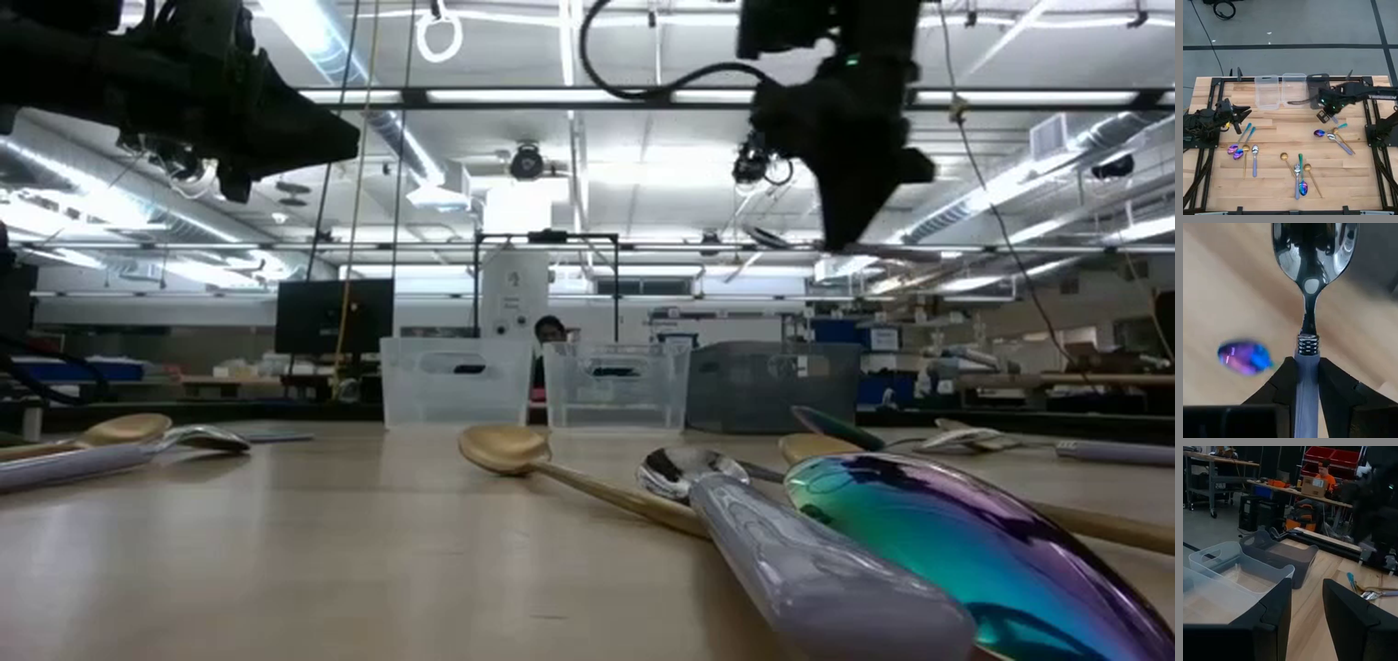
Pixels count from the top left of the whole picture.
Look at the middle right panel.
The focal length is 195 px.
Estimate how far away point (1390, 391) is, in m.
0.257
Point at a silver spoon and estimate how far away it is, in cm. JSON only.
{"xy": [1308, 294], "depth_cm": 9.3}
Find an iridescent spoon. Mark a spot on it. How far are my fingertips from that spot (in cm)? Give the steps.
Where the fingertips would meet: pixel (1310, 365), depth ≈ 10.9 cm
Iridescent spoon: pixel (1244, 357), depth ≈ 23.5 cm
Forward = object depth - fingertip depth = 23.5 - 10.9 = 12.6 cm
Right of the fingertips ≈ -6.8 cm
Down from the fingertips ≈ 1.2 cm
Straight-line distance = √(forward² + right² + down²) = √(12.6² + (-6.8)² + 1.2²) = 14.4 cm
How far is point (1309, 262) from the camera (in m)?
0.088
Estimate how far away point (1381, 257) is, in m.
0.235
